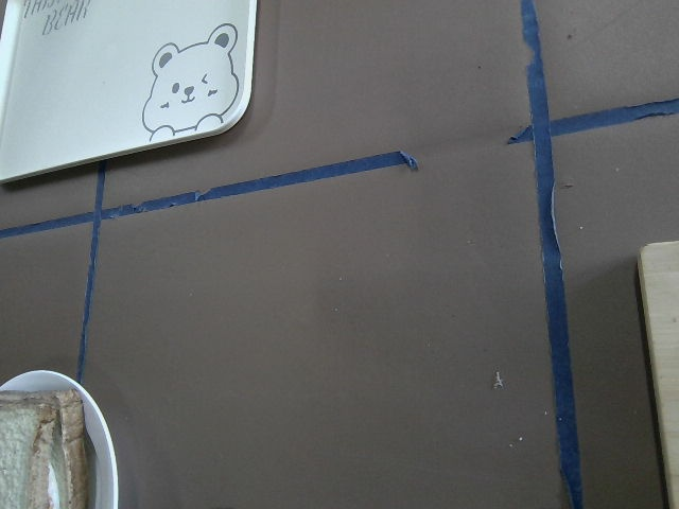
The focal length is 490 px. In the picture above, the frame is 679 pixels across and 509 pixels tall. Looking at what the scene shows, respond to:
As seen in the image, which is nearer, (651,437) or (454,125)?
(651,437)

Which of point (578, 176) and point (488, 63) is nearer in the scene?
point (578, 176)

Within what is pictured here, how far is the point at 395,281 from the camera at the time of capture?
0.323 meters

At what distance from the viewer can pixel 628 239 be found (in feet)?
0.876

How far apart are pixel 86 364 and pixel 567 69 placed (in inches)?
17.48

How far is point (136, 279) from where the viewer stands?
0.430 meters

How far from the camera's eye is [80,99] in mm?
520

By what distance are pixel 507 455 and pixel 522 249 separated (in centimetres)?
11.7

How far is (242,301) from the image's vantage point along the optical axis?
375mm

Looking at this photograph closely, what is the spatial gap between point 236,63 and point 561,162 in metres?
0.282

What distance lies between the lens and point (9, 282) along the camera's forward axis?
0.514 m

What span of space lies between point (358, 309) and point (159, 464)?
0.203 metres

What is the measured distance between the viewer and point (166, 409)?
1.270ft

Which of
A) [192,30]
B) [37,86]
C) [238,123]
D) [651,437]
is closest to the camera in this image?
[651,437]

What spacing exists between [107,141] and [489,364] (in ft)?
1.347

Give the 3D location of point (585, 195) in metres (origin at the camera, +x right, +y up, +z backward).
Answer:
(0.140, 0.033, -0.281)

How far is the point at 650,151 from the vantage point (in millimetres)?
270

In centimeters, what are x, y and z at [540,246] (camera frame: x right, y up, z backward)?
(11.7, 0.4, -28.7)

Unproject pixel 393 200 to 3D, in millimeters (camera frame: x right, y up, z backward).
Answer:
(36, 36, -335)

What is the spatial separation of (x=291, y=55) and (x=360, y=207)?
0.151 m

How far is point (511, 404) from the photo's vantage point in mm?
277

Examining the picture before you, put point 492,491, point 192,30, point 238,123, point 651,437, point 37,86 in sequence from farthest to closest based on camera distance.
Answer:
point 37,86
point 192,30
point 238,123
point 492,491
point 651,437

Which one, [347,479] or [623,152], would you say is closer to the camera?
[623,152]
